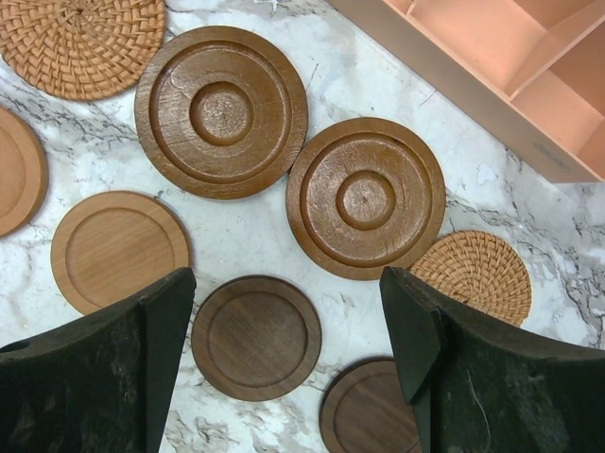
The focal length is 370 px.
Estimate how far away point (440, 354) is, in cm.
8.9
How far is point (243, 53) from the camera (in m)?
0.236
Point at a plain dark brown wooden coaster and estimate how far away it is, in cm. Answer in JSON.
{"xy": [257, 329], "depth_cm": 25.6}
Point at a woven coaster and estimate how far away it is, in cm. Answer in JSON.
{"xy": [471, 266], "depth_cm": 26.5}
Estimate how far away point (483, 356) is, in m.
0.069
